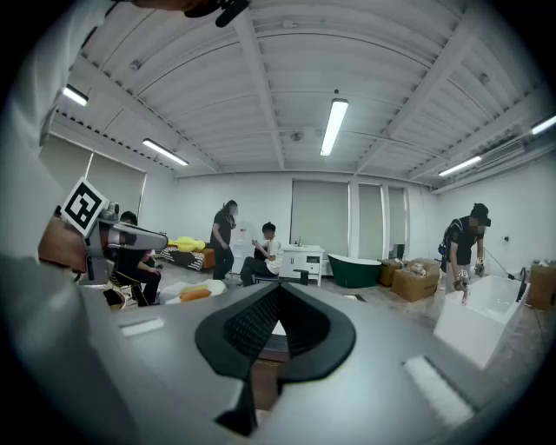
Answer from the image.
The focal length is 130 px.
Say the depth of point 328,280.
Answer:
Approximately 283 cm.
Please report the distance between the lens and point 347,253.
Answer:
Approximately 311 cm.
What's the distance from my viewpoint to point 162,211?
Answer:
Approximately 334 cm.
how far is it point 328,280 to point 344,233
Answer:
Approximately 123 cm.
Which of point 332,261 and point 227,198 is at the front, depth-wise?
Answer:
Point 332,261.
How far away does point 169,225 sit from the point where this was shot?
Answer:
Approximately 357 cm.
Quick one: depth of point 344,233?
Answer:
Approximately 316 cm.
